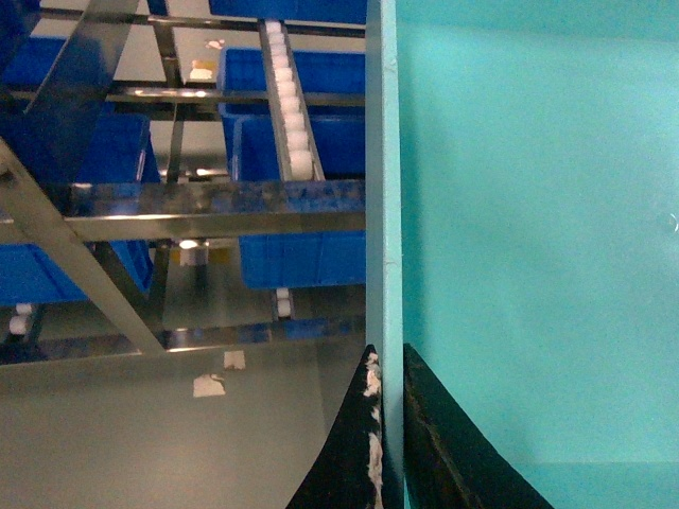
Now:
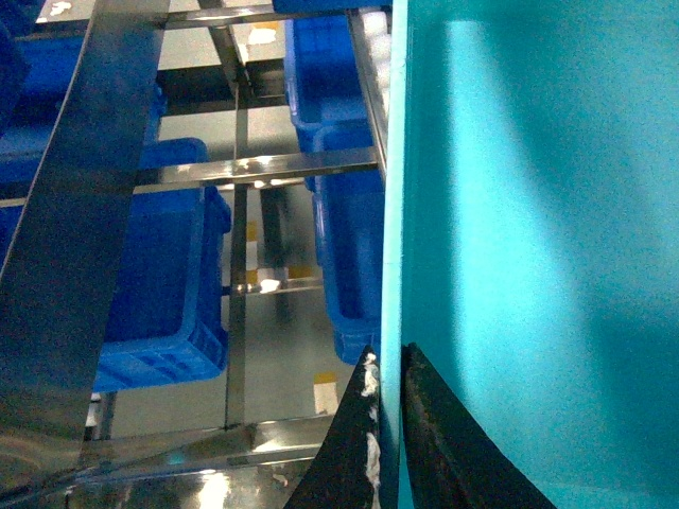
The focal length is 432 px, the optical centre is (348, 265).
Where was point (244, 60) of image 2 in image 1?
[184, 80]
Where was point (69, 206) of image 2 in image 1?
[75, 72]
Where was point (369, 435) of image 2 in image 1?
on the gripper
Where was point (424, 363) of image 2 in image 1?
on the gripper
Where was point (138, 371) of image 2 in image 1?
hidden
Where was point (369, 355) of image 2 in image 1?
on the gripper
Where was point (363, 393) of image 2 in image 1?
on the gripper
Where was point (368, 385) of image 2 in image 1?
on the gripper
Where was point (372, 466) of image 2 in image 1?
on the gripper
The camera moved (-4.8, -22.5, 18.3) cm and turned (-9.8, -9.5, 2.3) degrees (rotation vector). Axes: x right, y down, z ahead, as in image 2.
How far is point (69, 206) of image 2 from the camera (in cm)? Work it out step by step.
Same point in image 1: (75, 72)
Lens distortion: small
Without the rotation = (75, 72) rotated by (9.8, 9.5, -2.3) degrees = (139, 8)
Parallax in y = 8 - 206 = -198 px
Pixels from centre = 8 - 265 = -257 px
Depth = (focal length × move down - pixels from centre × move ahead) / parallax = (432 × (-22.5) - (-257) × 18.3) / (-198) = (-9720 - (-4703.1)) / (-198) = -5016.9 / (-198) = 25.3 cm
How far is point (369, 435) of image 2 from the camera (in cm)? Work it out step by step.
Same point in image 1: it moves with the camera, so can't triangulate
Depth ≈ 7.0 cm
